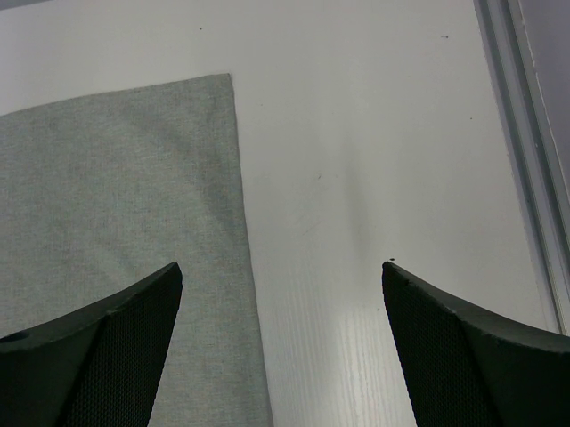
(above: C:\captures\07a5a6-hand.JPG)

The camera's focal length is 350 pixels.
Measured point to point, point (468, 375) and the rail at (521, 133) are 33.4 cm apart.
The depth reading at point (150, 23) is 39.2 cm.
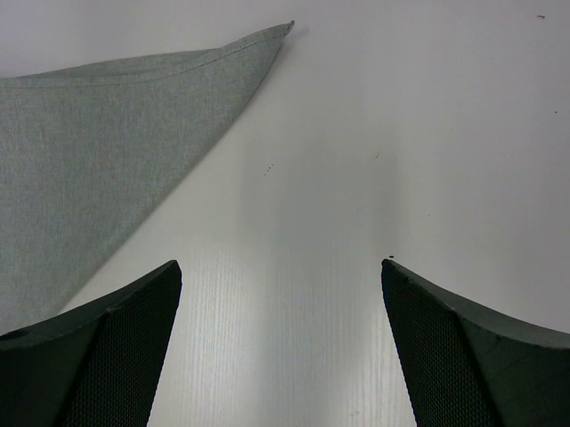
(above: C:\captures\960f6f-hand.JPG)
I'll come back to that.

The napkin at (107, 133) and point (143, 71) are 8.2 cm apart.
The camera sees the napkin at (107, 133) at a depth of 39.1 cm.
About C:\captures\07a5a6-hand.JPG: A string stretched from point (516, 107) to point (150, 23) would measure 39.7 cm.
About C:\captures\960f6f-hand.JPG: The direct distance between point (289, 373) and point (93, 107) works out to 36.0 cm.
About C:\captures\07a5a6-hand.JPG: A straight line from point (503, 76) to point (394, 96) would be 10.9 cm long.
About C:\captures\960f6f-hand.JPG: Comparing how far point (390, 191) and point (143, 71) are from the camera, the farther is point (143, 71).
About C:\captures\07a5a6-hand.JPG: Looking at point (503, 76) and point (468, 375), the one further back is point (503, 76).
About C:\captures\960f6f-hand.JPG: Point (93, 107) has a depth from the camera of 39.8 cm.
